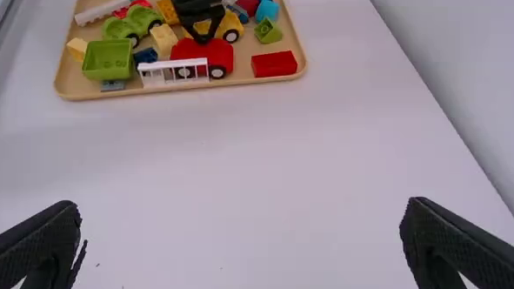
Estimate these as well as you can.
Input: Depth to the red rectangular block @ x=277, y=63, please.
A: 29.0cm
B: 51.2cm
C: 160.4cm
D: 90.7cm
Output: B
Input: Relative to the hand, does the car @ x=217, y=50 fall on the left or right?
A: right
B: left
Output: B
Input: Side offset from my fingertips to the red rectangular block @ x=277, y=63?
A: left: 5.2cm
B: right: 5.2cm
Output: B
